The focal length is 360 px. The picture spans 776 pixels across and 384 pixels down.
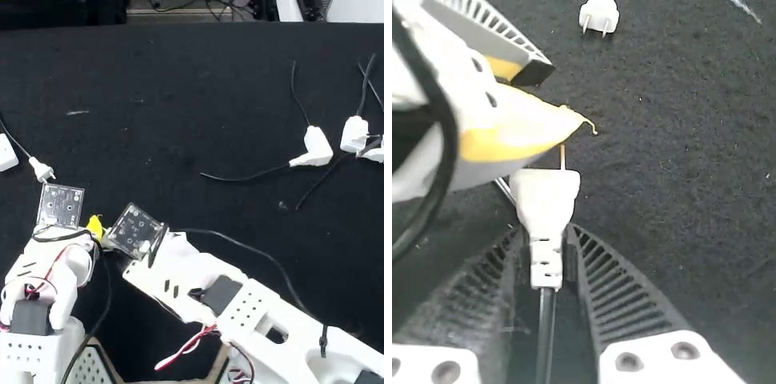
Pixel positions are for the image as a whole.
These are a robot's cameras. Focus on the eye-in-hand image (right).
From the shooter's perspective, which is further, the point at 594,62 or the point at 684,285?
the point at 594,62

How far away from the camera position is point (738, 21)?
10.33 inches

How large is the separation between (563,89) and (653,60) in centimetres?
6.4

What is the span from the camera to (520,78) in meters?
0.138

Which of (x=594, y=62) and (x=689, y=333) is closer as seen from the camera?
(x=689, y=333)

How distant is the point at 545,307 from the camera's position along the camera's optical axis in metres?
0.121

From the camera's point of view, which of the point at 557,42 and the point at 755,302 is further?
the point at 557,42

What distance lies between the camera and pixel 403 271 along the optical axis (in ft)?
0.548

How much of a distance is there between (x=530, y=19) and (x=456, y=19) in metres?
0.147

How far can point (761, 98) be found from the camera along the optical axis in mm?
235

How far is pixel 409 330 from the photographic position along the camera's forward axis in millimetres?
80

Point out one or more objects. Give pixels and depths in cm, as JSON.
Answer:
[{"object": "two-prong plug", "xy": [546, 210], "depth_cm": 12.6}]

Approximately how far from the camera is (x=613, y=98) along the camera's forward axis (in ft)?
0.723

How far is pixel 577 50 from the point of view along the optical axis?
0.233m

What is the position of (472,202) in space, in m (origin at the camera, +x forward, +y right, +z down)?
(0.184, -0.057, 0.006)

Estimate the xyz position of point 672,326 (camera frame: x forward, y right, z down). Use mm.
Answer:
(86, 21, 31)

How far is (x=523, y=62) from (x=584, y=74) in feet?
0.330

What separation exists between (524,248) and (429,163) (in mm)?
47
